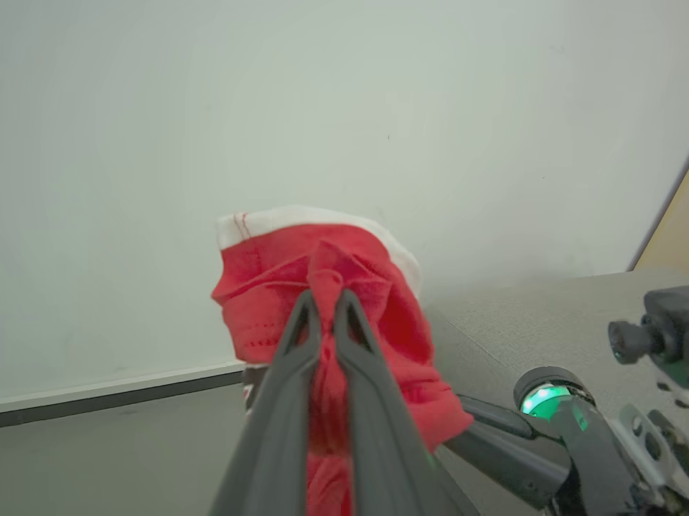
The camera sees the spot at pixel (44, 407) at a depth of 59.7 centimetres.
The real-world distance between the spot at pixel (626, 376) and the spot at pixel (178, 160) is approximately 77.2 centimetres.
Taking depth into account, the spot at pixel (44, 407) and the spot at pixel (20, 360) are 11.5 centimetres apart.
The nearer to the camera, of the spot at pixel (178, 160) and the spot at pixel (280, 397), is the spot at pixel (280, 397).
